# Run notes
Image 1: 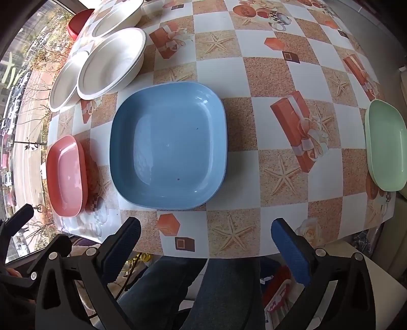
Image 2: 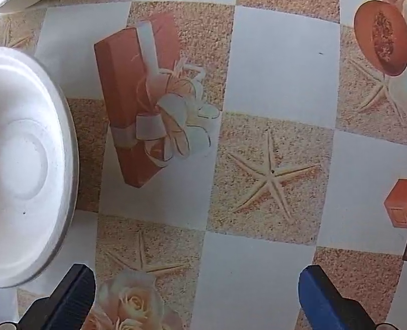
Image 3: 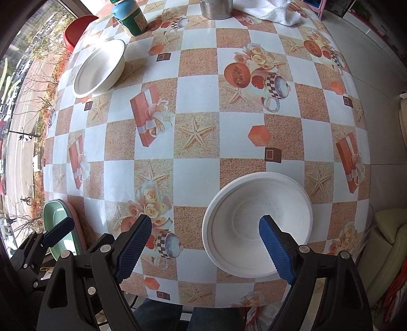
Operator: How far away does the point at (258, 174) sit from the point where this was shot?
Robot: About 15.1cm
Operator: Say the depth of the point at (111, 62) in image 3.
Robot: About 21.5cm
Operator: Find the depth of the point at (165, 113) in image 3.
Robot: About 21.2cm
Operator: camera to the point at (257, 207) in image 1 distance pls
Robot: About 16.5cm
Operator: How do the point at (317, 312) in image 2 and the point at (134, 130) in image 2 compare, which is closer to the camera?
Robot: The point at (317, 312) in image 2
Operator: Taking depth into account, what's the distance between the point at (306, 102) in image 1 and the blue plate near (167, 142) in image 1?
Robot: About 17.9cm
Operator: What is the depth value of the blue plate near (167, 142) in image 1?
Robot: About 17.4cm
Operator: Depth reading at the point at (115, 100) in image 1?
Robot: About 18.9cm
